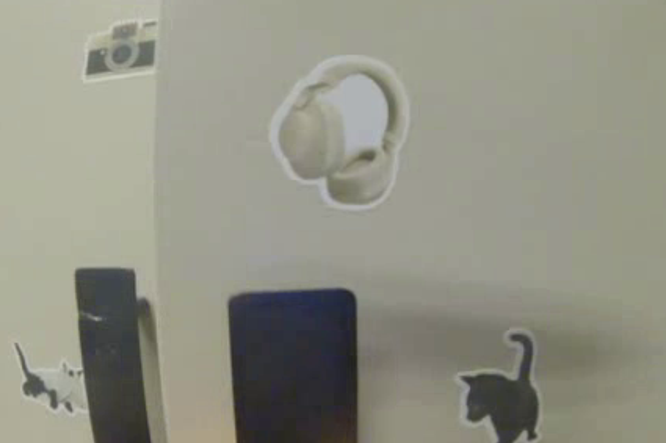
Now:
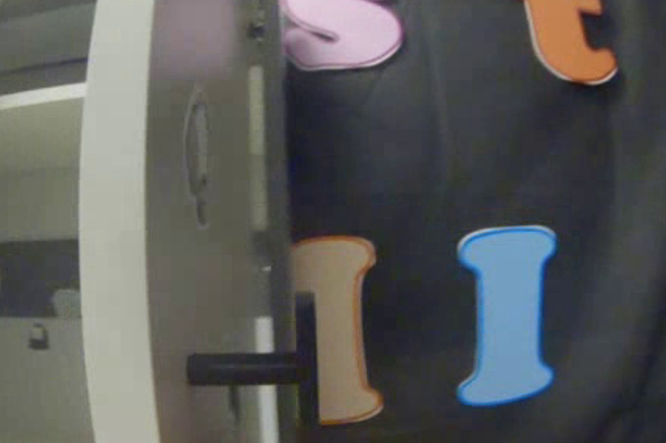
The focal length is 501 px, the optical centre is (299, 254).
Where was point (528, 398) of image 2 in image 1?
out of view
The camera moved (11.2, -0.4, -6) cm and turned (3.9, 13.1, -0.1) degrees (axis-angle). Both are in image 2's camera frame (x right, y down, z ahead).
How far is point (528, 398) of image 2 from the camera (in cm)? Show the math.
In image 1: out of view, so can't triangulate
Depth by eye ≈ 45.0 cm
